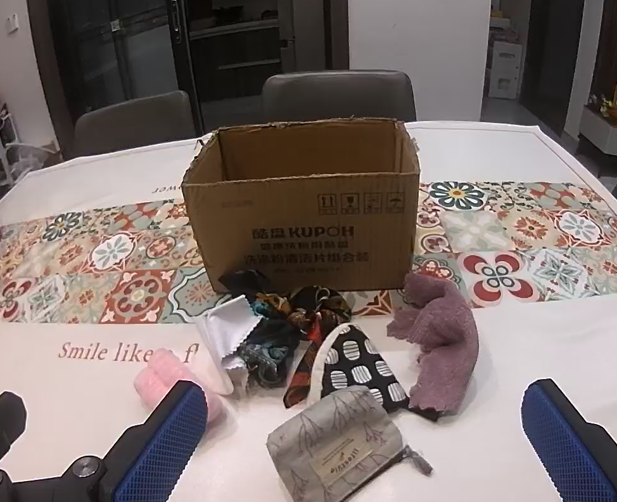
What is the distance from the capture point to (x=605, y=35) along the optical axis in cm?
178.2

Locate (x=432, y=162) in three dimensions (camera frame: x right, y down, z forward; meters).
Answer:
(0.230, -0.170, 0.701)

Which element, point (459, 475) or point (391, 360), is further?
point (391, 360)

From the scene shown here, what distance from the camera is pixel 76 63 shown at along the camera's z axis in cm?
164.5

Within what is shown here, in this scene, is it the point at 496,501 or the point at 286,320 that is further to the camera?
the point at 286,320

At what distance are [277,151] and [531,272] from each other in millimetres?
366

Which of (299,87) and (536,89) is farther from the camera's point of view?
(536,89)

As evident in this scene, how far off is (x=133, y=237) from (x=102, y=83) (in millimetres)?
1660

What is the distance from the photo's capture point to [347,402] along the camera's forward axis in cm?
27.5

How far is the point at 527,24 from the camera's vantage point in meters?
2.912

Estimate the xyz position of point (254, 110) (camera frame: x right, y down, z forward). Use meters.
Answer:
(-0.499, -1.239, 3.300)

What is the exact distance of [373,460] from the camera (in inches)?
10.93

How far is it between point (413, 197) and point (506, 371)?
0.198 metres

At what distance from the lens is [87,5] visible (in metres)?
1.448

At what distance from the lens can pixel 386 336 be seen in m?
0.397

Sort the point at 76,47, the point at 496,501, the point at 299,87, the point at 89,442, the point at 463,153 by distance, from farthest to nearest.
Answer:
the point at 76,47, the point at 299,87, the point at 463,153, the point at 89,442, the point at 496,501

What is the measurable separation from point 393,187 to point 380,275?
0.379 feet

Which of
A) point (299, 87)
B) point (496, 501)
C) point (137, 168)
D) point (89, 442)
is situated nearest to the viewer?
point (496, 501)

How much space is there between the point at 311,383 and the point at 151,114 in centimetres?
88.4

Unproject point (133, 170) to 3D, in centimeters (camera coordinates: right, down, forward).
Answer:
(-40.4, -18.5, 82.2)

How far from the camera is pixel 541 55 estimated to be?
2.907m

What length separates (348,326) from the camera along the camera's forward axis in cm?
35.7

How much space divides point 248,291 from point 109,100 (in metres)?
1.928
